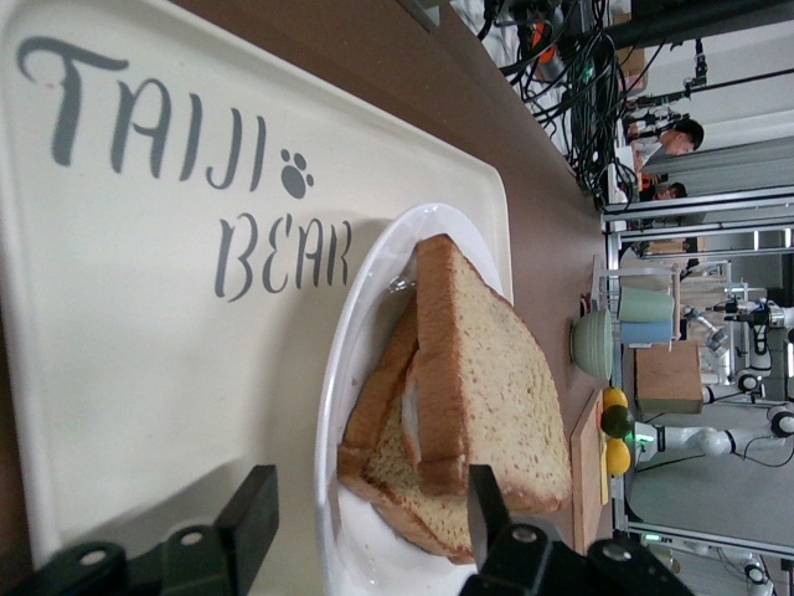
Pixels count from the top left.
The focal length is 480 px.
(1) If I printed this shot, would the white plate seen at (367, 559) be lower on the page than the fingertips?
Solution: yes
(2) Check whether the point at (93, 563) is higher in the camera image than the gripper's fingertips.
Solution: no
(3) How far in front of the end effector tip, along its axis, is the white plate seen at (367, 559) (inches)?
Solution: 1.9 inches
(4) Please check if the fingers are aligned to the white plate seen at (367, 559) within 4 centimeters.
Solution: no
